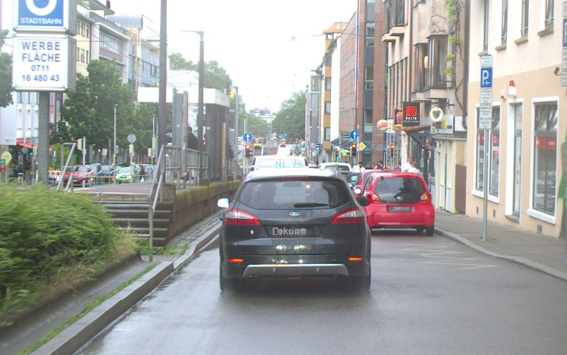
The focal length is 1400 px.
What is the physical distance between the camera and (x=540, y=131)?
31.8 m

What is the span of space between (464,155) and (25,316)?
36485mm

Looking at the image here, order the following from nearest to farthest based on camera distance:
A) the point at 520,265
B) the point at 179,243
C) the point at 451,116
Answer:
the point at 520,265
the point at 179,243
the point at 451,116

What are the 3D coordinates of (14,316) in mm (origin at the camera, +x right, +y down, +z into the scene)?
(-2178, 1123, 11385)

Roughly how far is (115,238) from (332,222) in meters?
3.09

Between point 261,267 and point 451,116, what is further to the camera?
point 451,116

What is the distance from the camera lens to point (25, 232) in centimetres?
1237

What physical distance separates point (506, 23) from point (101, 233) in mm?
23264

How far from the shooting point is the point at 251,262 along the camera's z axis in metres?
15.5

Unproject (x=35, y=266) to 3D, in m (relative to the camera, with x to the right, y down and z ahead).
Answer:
(-2.34, 0.83, 13.24)

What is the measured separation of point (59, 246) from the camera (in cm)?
1304

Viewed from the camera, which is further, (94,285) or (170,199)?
(170,199)

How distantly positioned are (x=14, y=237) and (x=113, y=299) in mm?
2156

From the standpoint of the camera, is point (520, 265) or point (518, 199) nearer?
point (520, 265)

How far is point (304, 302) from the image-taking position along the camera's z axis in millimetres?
15470

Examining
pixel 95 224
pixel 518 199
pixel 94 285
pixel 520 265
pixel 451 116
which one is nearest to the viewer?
pixel 94 285

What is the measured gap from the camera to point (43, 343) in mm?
10933

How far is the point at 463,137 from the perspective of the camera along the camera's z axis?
4550 centimetres

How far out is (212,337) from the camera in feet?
41.2

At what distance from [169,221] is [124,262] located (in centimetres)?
707

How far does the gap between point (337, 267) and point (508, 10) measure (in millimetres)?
22946

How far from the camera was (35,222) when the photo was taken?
40.3 ft

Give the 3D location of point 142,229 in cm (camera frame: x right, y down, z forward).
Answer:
(-202, 74, 2002)
